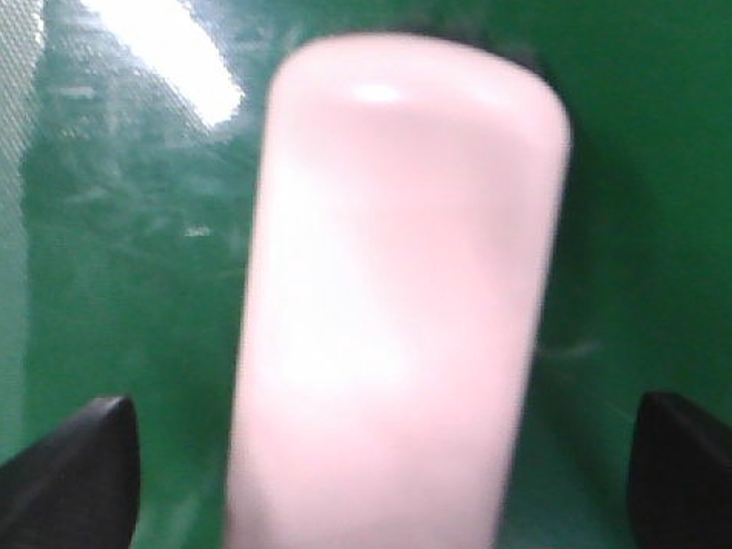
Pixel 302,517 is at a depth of 11.2 centimeters.
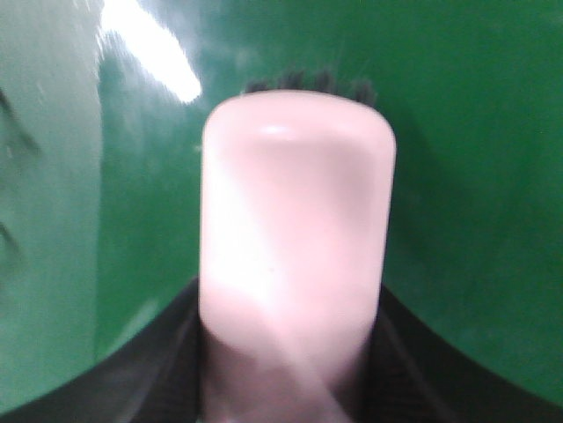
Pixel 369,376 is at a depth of 7.1 centimeters.
